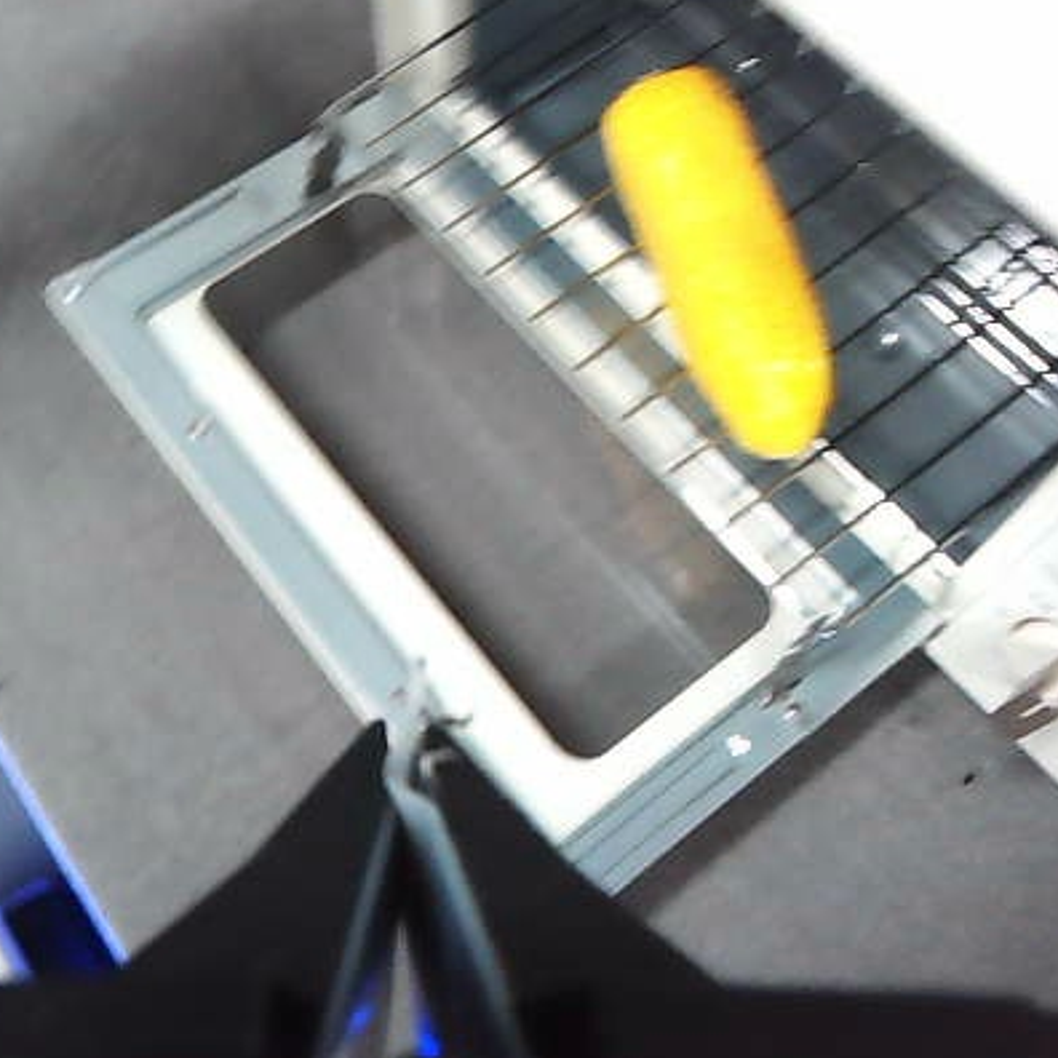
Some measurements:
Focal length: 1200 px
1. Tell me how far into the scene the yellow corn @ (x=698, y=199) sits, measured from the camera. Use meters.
0.361
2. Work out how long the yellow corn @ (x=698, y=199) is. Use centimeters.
12.7
